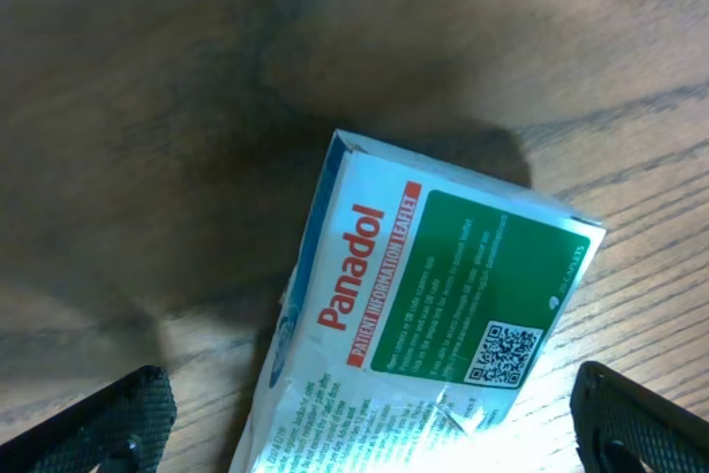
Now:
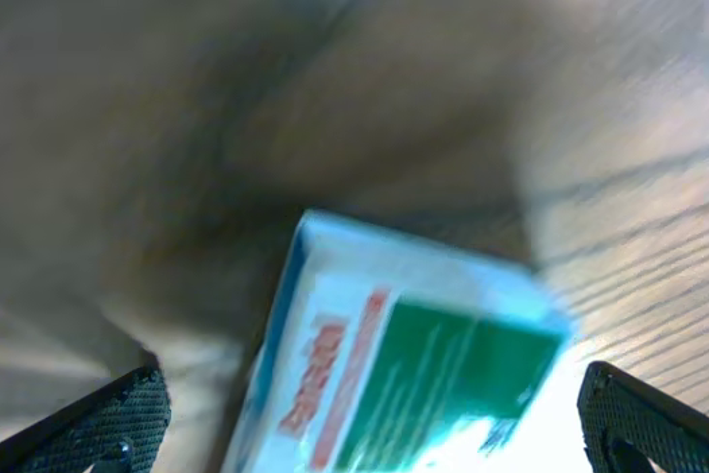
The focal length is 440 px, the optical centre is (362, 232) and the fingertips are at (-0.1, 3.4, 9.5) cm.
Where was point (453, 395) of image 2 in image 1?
[488, 290]
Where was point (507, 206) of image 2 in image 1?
[527, 131]
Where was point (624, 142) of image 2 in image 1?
[642, 67]
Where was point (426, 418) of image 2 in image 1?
[460, 318]
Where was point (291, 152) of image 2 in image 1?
[324, 72]
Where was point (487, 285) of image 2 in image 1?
[513, 191]
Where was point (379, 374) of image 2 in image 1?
[415, 264]
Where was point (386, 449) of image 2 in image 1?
[420, 351]
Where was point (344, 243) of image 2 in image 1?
[377, 149]
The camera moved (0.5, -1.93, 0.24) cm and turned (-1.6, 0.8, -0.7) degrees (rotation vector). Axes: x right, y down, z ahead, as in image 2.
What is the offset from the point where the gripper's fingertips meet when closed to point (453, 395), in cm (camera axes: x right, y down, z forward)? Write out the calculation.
In image 1: (488, 290)
Lens distortion: small
Corrected for the turn = (488, 290) rotated by (1.6, -0.8, 0.7) degrees = (480, 279)
Disparity in y = 279 − 395 = -116 px
Pixels from centre = 279 − 232 = 47 px
Depth = (focal length × move down − pixels from centre × move ahead) / disparity = (440 × (-1.93) − 47 × 0.24) / (-116) = (-849.2 − 11.28) / (-116) = -860.48 / (-116) = 7.4 cm
Right of the camera = (x − centre x) × depth / focal length = (453 − 362) × 7.4 / 440 = 1.5 cm
Down from the camera = (y − centre y) × depth / focal length = (395 − 232) × 7.4 / 440 = 2.7 cm
From the fingertips = (right, down, depth) − fingertips = (1.5, 2.7, 7.4) − (-0.1, 3.4, 9.5) = (1.6, -0.7, -2.1) cm
Between the fingers? maybe
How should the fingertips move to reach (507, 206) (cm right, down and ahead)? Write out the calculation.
In image 1: (527, 131)
Lens distortion: small
Corrected for the turn = (527, 131) rotated by (1.6, -0.8, 0.7) degrees = (522, 121)
Disparity in y = 121 − 206 = -85 px
Pixels from centre = 121 − 232 = -111 px
Depth = (focal length × move down − pixels from centre × move ahead) / disparity = (440 × (-1.93) − (-111) × 0.24) / (-85) = (-849.2 − (-26.64)) / (-85) = -822.56 / (-85) = 9.7 cm
Right of the camera = (x − centre x) × depth / focal length = (507 − 362) × 9.7 / 440 = 3.2 cm
Down from the camera = (y − centre y) × depth / focal length = (206 − 232) × 9.7 / 440 = -0.6 cm
From the fingertips = (right, down, depth) − fingertips = (3.2, -0.6, 9.7) − (-0.1, 3.4, 9.5) = (3.3, -4.0, 0.2) cm
Between the fingers? no
